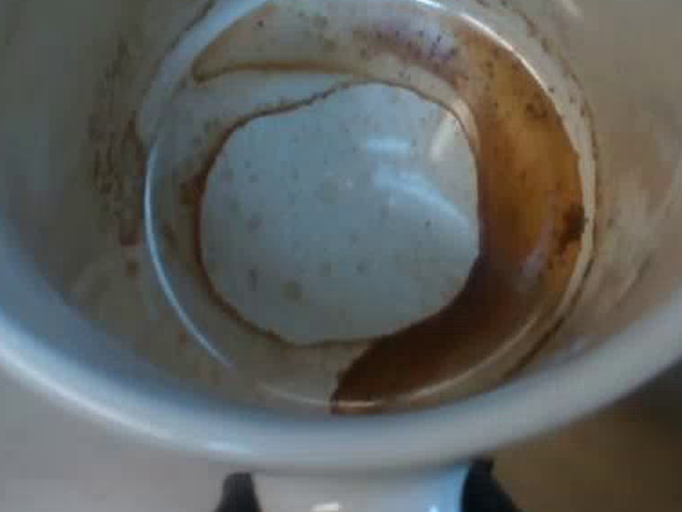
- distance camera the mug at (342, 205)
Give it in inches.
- 6 inches.
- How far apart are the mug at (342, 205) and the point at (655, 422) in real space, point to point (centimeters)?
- 14 centimeters.
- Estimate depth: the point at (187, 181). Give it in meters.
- 0.15 meters.
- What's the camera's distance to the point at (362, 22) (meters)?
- 0.15 meters.
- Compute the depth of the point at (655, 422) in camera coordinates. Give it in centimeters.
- 27 centimeters.
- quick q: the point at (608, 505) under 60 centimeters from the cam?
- Yes.
